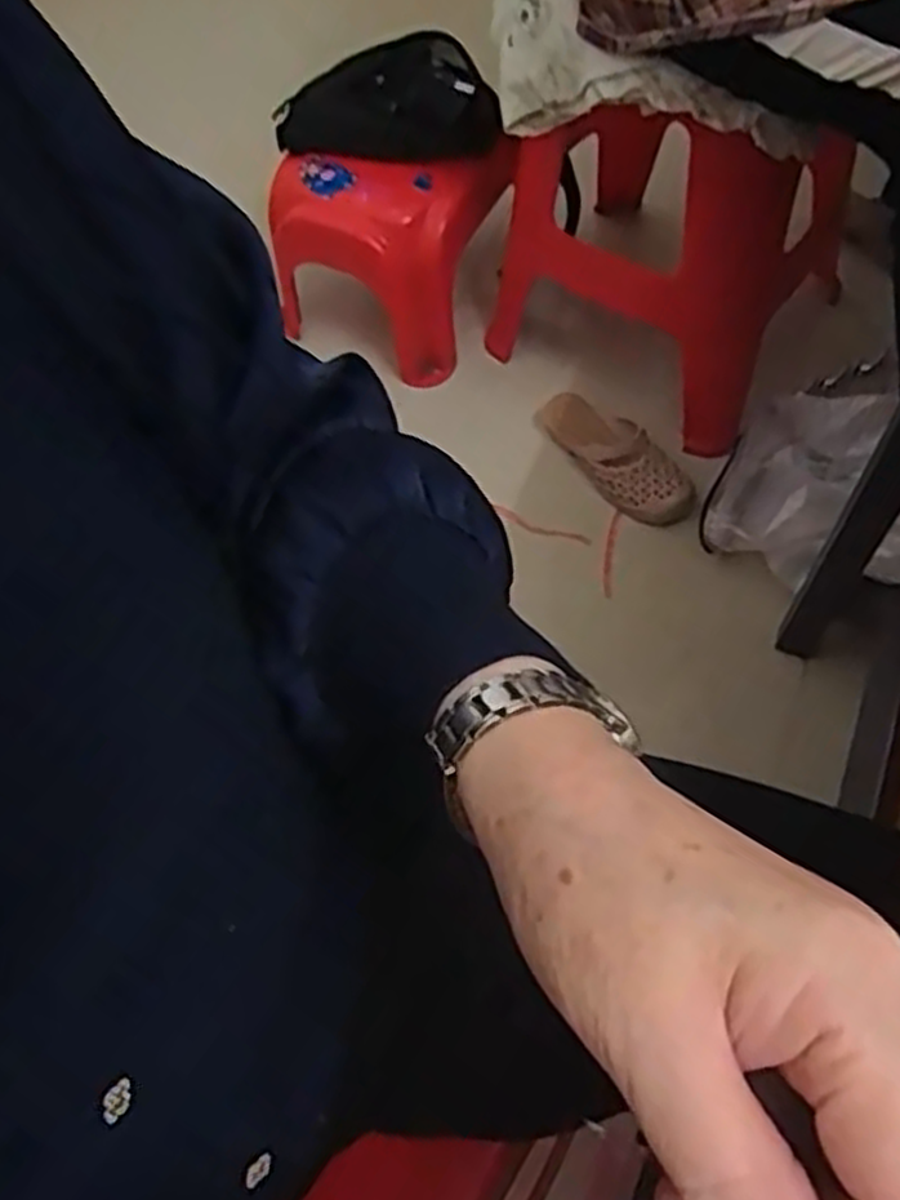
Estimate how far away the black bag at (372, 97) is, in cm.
117.5
